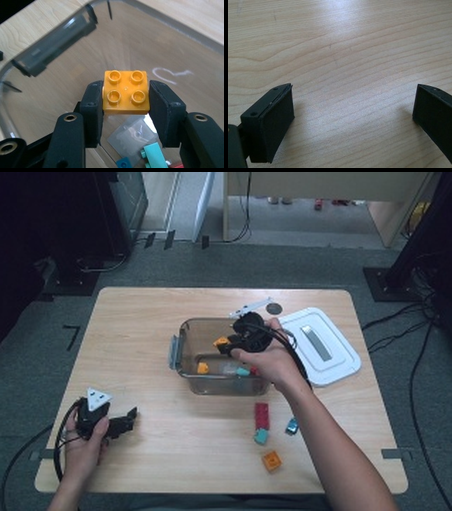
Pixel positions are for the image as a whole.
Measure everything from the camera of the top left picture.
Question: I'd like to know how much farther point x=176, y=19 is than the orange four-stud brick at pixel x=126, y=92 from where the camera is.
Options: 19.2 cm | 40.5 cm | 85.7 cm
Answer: 19.2 cm

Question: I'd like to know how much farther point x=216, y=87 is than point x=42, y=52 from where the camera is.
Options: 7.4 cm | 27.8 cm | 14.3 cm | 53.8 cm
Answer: 7.4 cm

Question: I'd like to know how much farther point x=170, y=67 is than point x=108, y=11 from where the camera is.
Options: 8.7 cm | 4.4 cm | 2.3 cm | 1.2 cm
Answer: 8.7 cm

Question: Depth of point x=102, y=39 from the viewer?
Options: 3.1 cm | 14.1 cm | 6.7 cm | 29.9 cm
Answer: 29.9 cm

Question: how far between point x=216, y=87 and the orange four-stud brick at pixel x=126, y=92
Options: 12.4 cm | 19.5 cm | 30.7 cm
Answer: 19.5 cm

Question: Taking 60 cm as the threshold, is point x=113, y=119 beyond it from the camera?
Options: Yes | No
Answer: No

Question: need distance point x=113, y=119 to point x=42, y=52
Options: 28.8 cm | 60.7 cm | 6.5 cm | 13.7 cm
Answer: 13.7 cm

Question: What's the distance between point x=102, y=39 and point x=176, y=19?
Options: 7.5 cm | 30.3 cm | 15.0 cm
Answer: 15.0 cm

